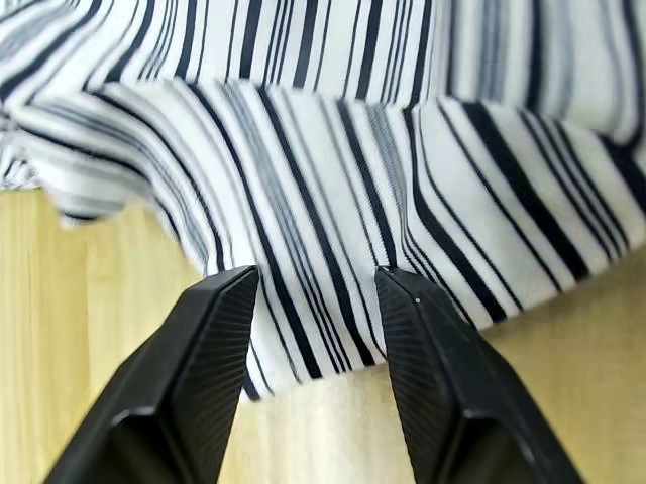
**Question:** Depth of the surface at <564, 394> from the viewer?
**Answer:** around 9.1 cm

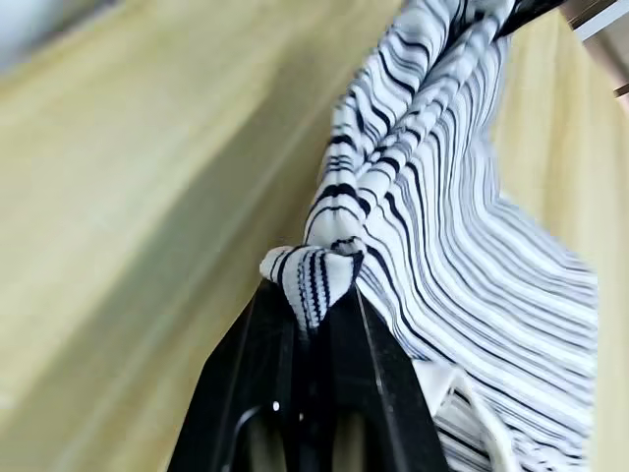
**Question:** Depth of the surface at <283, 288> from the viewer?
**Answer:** around 6.6 cm

